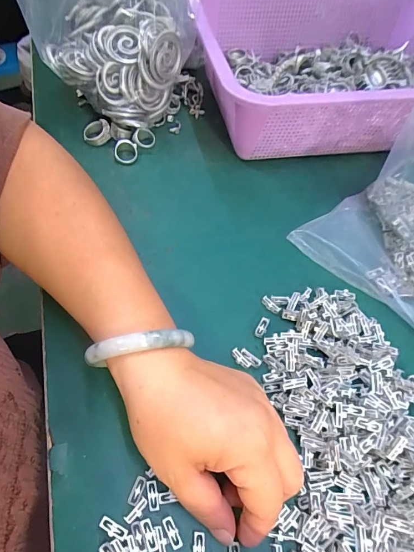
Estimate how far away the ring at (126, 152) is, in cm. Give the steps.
Opposite edges: (126, 138), (126, 165)
Physical size ≈ 2.7 cm
Size in pixels = 165 - 138 = 27 px
Focal length ≈ 360 px
Depth = focal length · physical size / size in pixels = 360 · 2.7 / 27 = 36.0 cm
